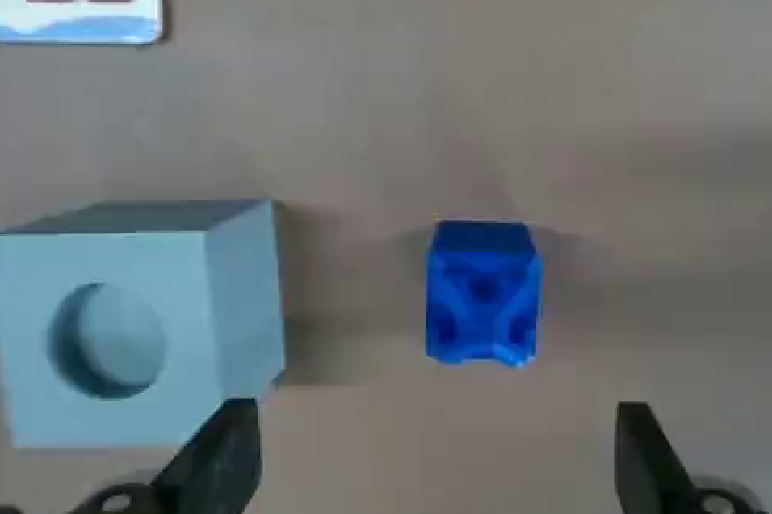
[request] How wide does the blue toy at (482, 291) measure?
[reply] Around 4.5 centimetres across.
